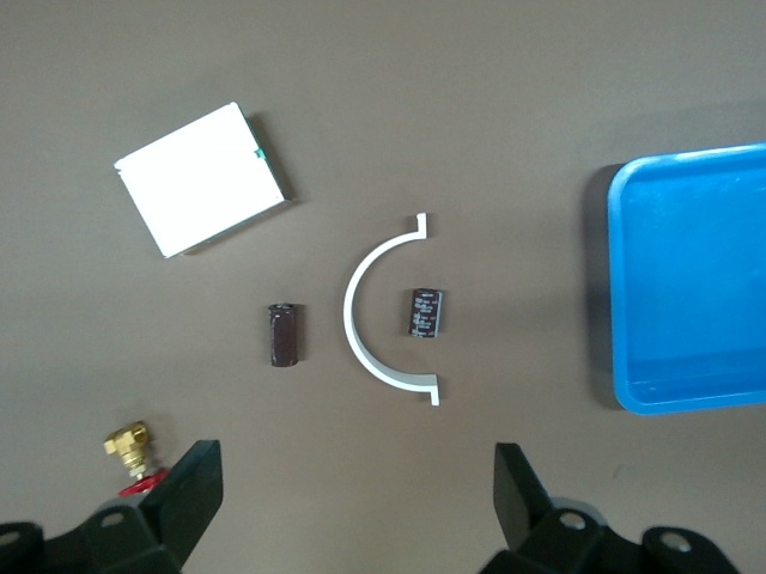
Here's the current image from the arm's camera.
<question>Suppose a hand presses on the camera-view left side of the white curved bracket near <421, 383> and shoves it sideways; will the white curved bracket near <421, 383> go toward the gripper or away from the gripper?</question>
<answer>away from the gripper</answer>
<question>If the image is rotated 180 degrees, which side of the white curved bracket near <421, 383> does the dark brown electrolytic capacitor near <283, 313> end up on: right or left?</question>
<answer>right</answer>
